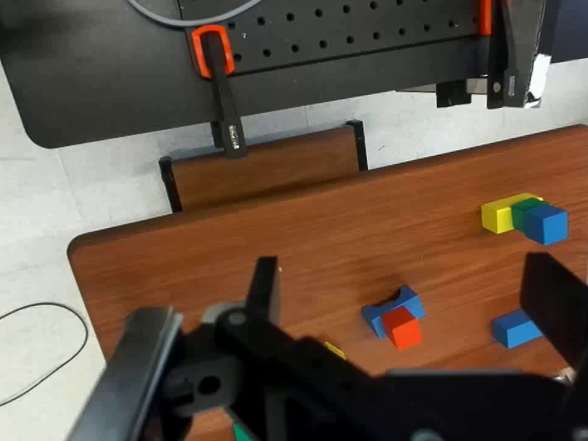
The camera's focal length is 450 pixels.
the orange block located at column 401, row 323_width: 3.6 centimeters
